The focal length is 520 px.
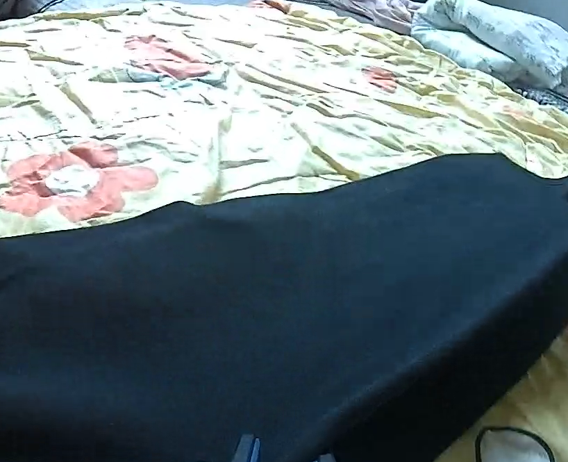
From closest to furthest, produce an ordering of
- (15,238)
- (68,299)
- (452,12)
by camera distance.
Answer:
1. (68,299)
2. (15,238)
3. (452,12)

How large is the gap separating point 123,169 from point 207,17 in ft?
1.748

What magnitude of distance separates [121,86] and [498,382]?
392 millimetres

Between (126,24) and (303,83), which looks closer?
(303,83)

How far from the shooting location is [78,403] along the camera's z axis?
0.397ft

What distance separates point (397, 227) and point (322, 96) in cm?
25.6

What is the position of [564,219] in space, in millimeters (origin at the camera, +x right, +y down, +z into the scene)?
(186, -15, 310)

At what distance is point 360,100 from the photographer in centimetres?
52.0

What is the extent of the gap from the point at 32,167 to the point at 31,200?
0.136 ft

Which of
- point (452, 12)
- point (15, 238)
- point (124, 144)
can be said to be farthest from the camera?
point (452, 12)

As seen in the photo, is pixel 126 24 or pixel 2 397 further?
pixel 126 24

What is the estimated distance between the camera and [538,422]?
0.663 ft

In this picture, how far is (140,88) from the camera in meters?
0.447

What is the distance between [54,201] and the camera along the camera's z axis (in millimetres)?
279

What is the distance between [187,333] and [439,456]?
0.104 metres

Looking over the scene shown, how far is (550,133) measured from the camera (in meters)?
0.578

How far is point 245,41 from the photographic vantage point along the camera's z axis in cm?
65.3

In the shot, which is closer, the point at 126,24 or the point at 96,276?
the point at 96,276

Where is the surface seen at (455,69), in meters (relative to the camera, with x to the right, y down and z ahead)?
(0.279, -0.276, 0.802)

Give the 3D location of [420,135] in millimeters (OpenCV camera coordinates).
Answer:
(127, -93, 475)

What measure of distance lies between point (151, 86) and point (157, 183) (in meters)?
0.185

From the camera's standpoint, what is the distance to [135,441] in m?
0.118

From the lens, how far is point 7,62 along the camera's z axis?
0.478m
